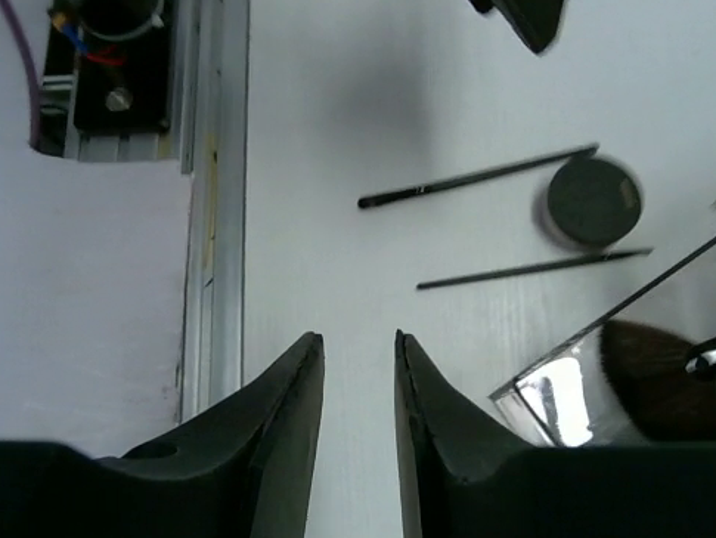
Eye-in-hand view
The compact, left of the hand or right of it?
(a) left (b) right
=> (b)
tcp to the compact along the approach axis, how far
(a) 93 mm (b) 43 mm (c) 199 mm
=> (c)
